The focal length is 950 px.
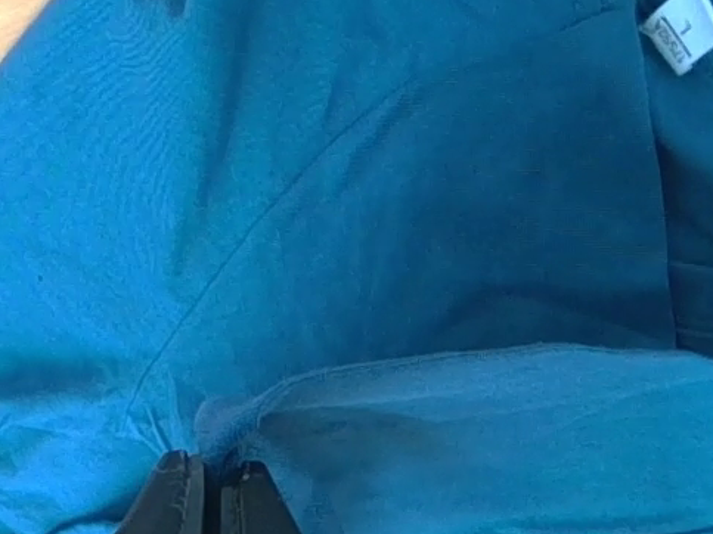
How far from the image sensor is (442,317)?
0.261 m

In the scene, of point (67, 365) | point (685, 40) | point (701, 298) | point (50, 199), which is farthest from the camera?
point (67, 365)

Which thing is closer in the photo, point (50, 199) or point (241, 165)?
point (241, 165)

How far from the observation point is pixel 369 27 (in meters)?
0.234

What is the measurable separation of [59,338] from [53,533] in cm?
10.3

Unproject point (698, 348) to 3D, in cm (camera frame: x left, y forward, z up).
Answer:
(-8.2, 24.5, -2.1)

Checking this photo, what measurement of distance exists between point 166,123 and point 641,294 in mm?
128

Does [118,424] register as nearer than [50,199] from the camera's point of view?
No

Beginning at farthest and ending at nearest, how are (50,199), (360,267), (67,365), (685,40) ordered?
(67,365) > (50,199) > (360,267) > (685,40)

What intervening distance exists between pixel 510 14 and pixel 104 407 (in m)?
0.183

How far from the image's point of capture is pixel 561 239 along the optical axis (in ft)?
0.796

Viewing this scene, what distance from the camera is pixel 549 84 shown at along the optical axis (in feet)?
0.749

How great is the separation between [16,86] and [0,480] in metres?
0.168

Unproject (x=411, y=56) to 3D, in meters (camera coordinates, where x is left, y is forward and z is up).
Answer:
(-0.012, 0.235, 0.049)

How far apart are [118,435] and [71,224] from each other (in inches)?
3.24

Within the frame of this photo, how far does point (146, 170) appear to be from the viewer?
26.7cm

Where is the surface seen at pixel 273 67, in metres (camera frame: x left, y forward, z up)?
(0.021, 0.244, 0.050)

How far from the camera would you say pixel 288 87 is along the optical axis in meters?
0.246

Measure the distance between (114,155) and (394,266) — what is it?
85mm

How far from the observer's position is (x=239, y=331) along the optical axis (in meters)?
0.283

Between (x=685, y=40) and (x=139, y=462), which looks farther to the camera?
(x=139, y=462)

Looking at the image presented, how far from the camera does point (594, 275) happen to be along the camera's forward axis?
0.798ft

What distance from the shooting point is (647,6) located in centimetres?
21.9
